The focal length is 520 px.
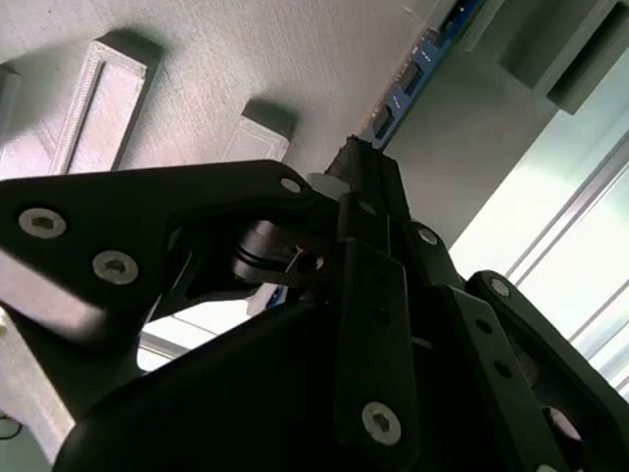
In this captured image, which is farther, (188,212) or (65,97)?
(65,97)

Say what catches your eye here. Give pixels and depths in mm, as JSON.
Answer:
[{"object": "grey holder plate", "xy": [237, 7], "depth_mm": 149}]

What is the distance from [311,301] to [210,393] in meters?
0.031

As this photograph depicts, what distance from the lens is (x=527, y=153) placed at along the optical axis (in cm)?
17.5

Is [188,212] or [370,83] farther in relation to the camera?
[370,83]

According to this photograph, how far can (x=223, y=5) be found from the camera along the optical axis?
5.87 inches

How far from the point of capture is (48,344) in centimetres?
7.2

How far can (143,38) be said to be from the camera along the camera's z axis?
0.155m

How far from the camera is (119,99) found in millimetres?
156

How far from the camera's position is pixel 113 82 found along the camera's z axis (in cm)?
15.3

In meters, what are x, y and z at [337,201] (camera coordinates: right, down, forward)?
(0.006, -0.009, 0.126)

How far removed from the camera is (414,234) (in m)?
0.128

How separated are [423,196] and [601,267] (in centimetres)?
8.2

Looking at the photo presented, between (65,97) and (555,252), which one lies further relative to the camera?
(555,252)

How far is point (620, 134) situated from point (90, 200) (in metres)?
0.170

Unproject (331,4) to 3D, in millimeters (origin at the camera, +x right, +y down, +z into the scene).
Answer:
(5, -68, 148)

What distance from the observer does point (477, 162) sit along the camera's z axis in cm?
17.3

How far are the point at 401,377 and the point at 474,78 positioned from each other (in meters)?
0.115
